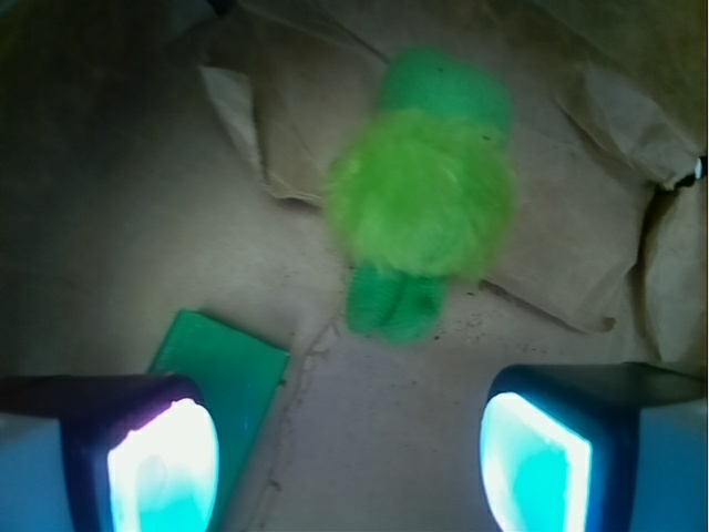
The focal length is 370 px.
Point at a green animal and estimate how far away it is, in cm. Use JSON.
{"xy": [425, 211], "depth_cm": 7.7}
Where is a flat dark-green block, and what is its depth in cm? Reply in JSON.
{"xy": [221, 370], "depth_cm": 8.7}
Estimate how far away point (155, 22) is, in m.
0.102
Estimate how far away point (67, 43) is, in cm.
8.4
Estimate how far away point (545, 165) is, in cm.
11.9
